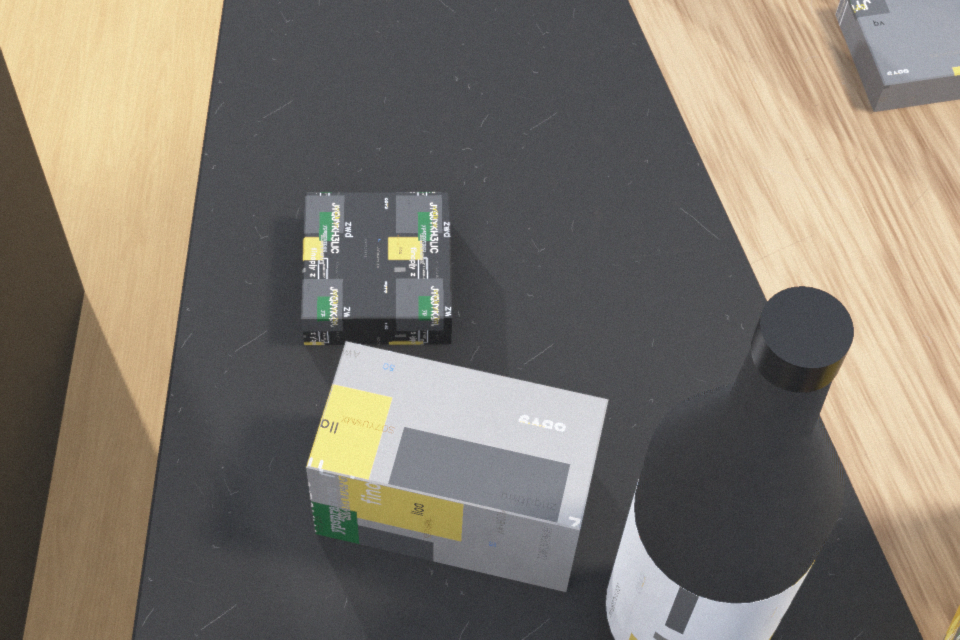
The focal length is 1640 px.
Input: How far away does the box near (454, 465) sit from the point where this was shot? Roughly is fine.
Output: 74 centimetres
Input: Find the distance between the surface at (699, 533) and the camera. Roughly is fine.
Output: 60 centimetres
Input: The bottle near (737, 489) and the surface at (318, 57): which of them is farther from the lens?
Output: the surface at (318, 57)
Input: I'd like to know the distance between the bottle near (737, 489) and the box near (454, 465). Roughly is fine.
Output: 19 centimetres
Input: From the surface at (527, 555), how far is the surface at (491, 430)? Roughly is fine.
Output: 6 centimetres
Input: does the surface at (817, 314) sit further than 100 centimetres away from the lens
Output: no
